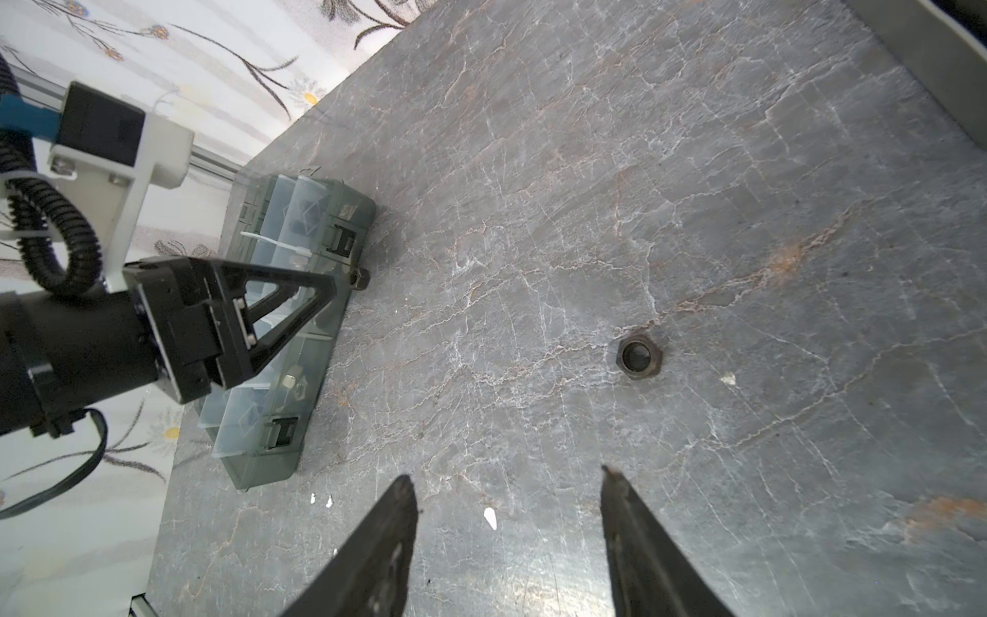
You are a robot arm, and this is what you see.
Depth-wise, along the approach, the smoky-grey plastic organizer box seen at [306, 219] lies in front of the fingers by 32cm.
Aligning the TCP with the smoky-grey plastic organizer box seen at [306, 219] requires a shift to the left.
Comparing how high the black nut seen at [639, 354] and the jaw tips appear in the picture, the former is higher.
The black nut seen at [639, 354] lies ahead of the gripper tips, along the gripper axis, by 9cm.
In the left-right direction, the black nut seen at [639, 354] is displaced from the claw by 7cm to the right.
